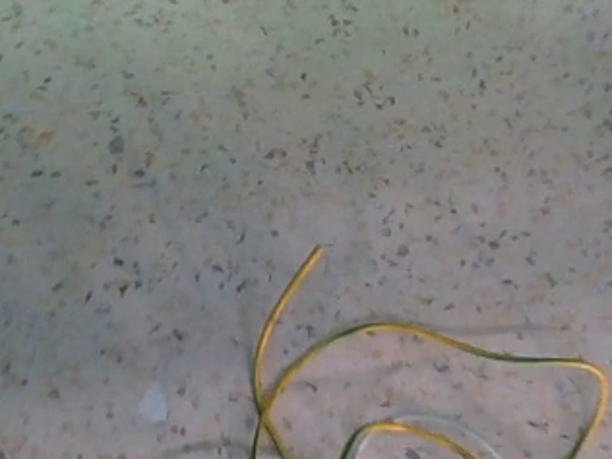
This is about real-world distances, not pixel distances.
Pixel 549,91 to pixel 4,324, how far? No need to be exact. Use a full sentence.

Going straight from pixel 549,91 to pixel 4,324 covers 7 inches.

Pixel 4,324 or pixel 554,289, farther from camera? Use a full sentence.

When pixel 4,324 and pixel 554,289 are compared by camera distance, the farther is pixel 554,289.

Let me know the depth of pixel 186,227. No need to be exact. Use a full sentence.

The camera sees pixel 186,227 at a depth of 8 inches.

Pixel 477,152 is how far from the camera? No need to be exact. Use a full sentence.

The range from the camera to pixel 477,152 is 9 inches.

